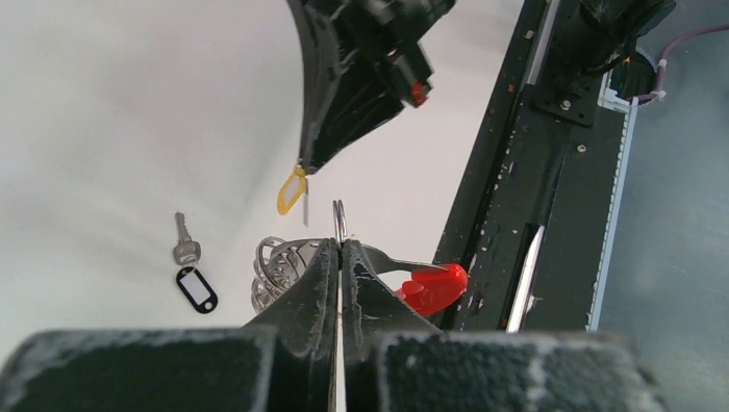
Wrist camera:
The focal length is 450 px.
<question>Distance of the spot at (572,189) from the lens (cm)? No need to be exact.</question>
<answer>approximately 48 centimeters</answer>
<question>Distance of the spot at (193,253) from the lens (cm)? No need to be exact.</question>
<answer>approximately 41 centimeters</answer>
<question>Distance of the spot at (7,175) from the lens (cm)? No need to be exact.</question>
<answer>approximately 42 centimeters</answer>
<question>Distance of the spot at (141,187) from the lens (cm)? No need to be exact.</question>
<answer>approximately 43 centimeters</answer>
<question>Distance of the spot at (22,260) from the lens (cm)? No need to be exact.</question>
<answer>approximately 40 centimeters</answer>
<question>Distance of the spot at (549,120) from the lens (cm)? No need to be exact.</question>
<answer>approximately 51 centimeters</answer>
